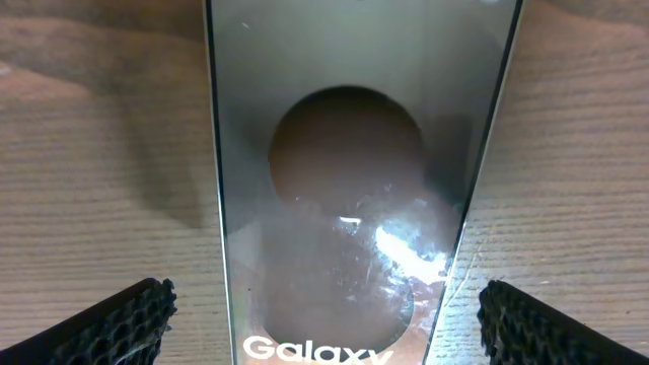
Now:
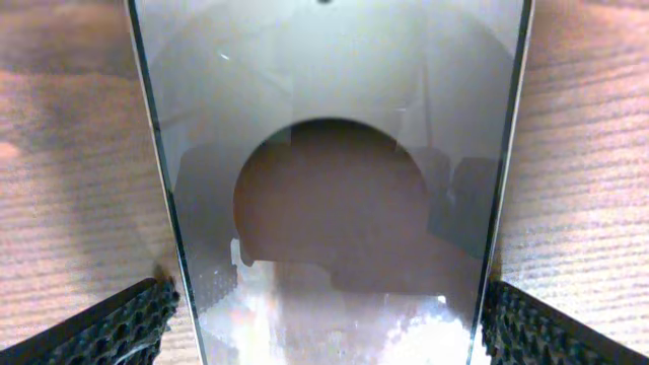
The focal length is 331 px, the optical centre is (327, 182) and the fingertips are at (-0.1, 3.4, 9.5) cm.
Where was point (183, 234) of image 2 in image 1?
[224, 188]
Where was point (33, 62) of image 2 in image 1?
[111, 18]
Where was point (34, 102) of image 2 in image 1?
[108, 52]
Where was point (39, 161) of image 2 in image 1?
[104, 103]
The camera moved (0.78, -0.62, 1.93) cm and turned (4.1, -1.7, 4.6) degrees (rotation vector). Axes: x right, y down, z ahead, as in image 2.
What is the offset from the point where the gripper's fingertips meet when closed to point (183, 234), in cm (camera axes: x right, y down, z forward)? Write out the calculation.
Match in image 1: (224, 188)
Lens distortion: small
Without the rotation = (224, 188) rotated by (-4.1, 1.7, -4.6) degrees = (236, 219)
Parallax in x = 236 - 183 = 53 px
Pixels from centre = 236 - 327 = -91 px
Depth = (focal length × move right - pixels from centre × move ahead) / parallax = (331 × 0.78 - (-91) × 1.93) / 53 = (258.18 - (-175.63)) / 53 = 433.81 / 53 = 8.2 cm
Right of the camera = (x - centre x) × depth / focal length = (183 - 327) × 8.2 / 331 = -3.6 cm
Down from the camera = (y - centre y) × depth / focal length = (234 - 182) × 8.2 / 331 = 1.3 cm
From the fingertips = (right, down, depth) - fingertips = (-3.6, 1.3, 8.2) - (-0.1, 3.4, 9.5) = (-3.5, -2.1, -1.3) cm
Would closing now pinch that exact spot? no
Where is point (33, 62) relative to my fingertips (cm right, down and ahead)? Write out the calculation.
Match in image 1: (111, 18)
Lens distortion: small
Without the rotation = (111, 18) rotated by (-4.1, 1.7, -4.6) degrees = (120, 66)
Parallax in x = 120 - 33 = 87 px
Pixels from centre = 120 - 327 = -207 px
Depth = (focal length × move right - pixels from centre × move ahead) / parallax = (331 × 0.78 - (-207) × 1.93) / 87 = (258.18 - (-399.51)) / 87 = 657.69 / 87 = 7.6 cm
Right of the camera = (x - centre x) × depth / focal length = (33 - 327) × 7.6 / 331 = -6.8 cm
Down from the camera = (y - centre y) × depth / focal length = (62 - 182) × 7.6 / 331 = -2.8 cm
From the fingertips = (right, down, depth) - fingertips = (-6.8, -2.8, 7.6) - (-0.1, 3.4, 9.5) = (-6.7, -6.2, -1.9) cm
Would closing now pinch that exact spot? no
